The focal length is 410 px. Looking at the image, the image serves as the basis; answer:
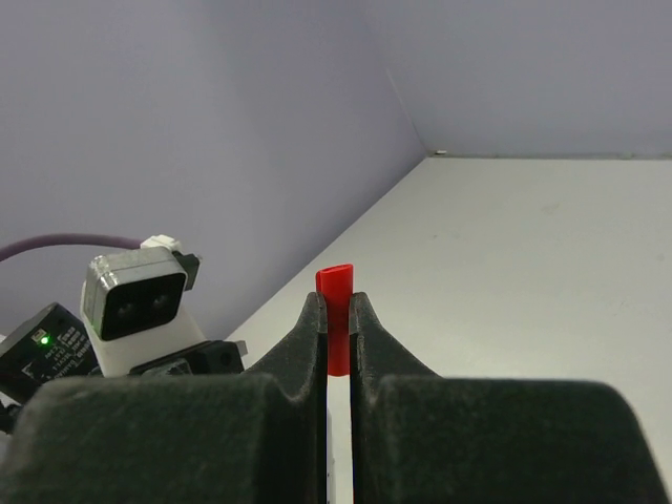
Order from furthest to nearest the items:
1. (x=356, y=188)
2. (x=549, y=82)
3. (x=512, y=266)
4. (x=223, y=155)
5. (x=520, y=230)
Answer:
1. (x=356, y=188)
2. (x=223, y=155)
3. (x=549, y=82)
4. (x=520, y=230)
5. (x=512, y=266)

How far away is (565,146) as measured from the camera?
0.67 m

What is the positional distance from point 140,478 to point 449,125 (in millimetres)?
891

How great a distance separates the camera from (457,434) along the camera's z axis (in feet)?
0.10

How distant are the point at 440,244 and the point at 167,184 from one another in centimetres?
46.7

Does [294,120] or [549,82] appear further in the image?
[294,120]

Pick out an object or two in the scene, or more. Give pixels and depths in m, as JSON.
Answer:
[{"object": "red cap", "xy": [336, 281], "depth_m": 0.140}]

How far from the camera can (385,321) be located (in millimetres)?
577

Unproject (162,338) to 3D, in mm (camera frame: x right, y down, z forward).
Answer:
(-100, 45, 227)

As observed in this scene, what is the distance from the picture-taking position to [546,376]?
39.5cm

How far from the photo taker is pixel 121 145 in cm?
65.3

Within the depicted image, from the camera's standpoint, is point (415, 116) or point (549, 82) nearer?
point (549, 82)

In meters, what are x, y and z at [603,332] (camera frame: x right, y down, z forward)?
(0.254, 0.073, 0.398)

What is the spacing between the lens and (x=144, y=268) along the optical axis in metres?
0.21

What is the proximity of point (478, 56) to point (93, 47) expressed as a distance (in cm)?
59.9

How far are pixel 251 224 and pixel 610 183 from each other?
0.59m

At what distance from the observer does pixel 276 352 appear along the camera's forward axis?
0.09m

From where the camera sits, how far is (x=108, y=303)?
0.20 m
